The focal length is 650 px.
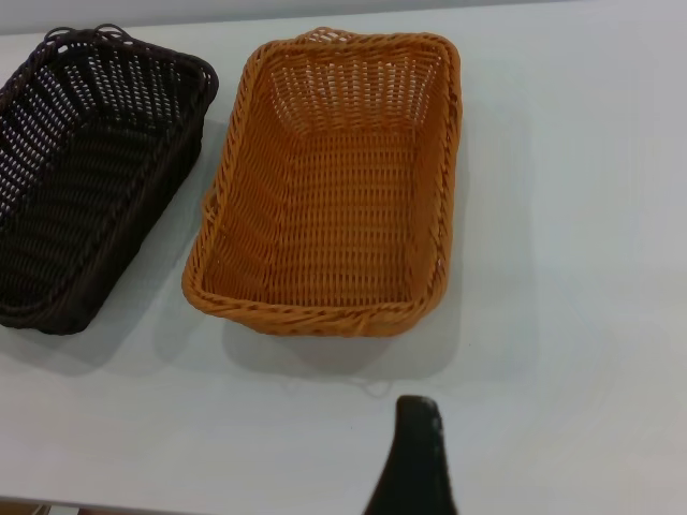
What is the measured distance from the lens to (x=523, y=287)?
0.525 meters

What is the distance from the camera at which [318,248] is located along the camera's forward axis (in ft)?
1.863

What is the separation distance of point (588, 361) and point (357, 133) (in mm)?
296

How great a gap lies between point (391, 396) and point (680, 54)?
0.438 metres

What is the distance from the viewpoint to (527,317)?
1.680 feet

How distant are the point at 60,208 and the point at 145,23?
284mm

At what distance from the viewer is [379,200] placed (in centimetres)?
58.7

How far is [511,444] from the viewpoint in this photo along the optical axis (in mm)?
465

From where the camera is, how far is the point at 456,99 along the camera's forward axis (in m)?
0.530

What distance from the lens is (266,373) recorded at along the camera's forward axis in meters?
0.518

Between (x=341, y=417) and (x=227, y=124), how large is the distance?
0.335 m

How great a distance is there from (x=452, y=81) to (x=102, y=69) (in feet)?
1.168

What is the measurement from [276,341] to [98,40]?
0.355 m

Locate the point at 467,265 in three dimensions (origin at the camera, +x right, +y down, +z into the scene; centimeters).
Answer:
(10.8, 0.2, 54.2)

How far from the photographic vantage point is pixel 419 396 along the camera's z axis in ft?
1.612

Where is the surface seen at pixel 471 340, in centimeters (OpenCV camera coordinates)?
(10.4, 6.1, 50.9)

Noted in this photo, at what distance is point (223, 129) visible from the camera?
669mm

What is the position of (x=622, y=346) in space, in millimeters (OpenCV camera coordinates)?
(212, 62, 490)
